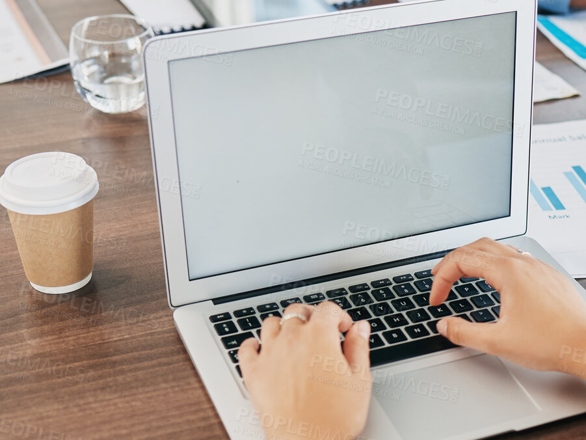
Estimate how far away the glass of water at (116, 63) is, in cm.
121.4
